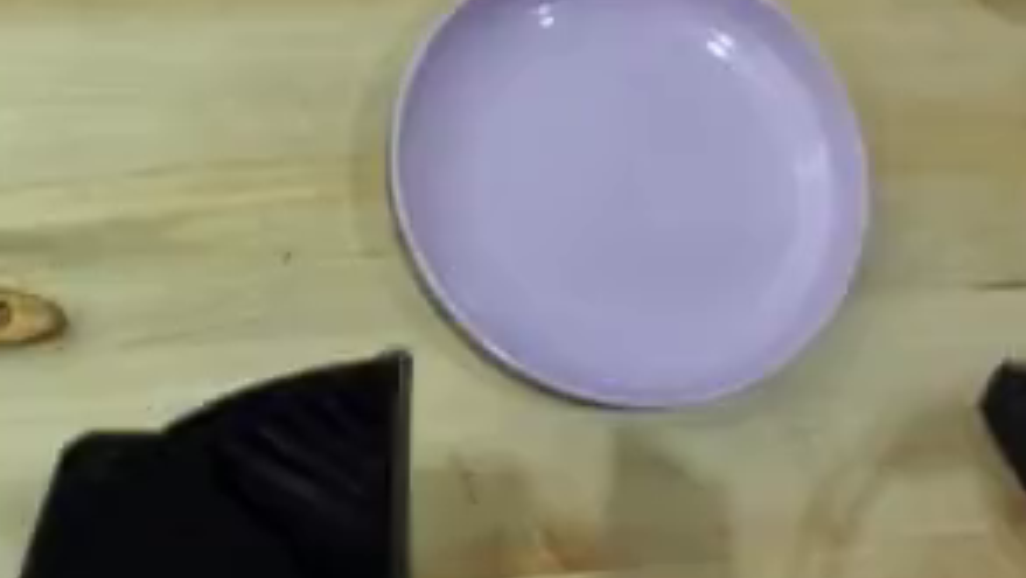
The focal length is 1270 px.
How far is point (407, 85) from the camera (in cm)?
45.2
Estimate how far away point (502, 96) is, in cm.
47.8
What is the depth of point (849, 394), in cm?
47.3
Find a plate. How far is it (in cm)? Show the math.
Pixel: (632, 169)
Endpoints: (390, 176), (866, 176)
Size in pixels = 866 − 390 = 476 px
Real size ≈ 17.7 cm
Depth = focal length × real size / size in pixels = 1270 × 17.7 / 476 = 47.2 cm
